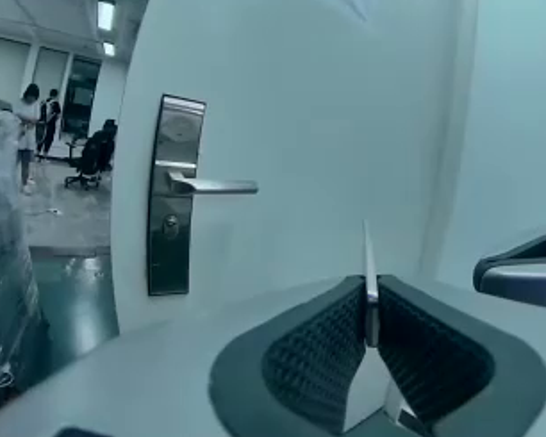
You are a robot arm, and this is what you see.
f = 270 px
- Tell me the distance from the viewpoint to the spot at (388, 20).
- About 524 millimeters.
- Find the metal lock plate. Give the pixel, then the depth in mm.
- (172, 202), 472 millimeters
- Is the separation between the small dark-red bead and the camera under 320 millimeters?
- The camera can't see the small dark-red bead from here.
- What's the distance to the spot at (486, 120) from the camera position?
- About 626 millimeters from the camera.
